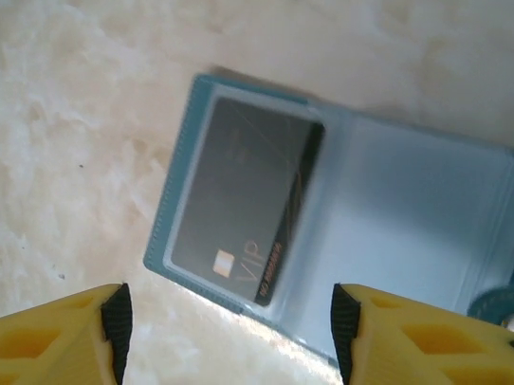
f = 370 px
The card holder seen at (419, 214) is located 3.3in from the end effector's fingertips.
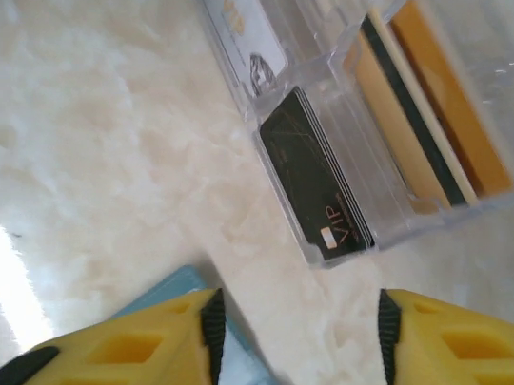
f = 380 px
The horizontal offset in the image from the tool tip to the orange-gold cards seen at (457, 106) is 2.3in to the right.
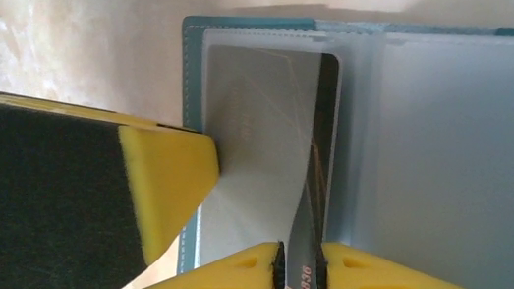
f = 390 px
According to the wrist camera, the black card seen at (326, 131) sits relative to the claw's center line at 1.0in up.
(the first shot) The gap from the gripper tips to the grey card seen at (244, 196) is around 3.1in.
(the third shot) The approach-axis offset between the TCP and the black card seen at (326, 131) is 0.7in.
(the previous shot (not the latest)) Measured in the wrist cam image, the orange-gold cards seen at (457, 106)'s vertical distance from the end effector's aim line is 1.3in up.
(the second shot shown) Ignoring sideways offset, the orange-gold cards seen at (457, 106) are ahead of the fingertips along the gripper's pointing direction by 2.6in.
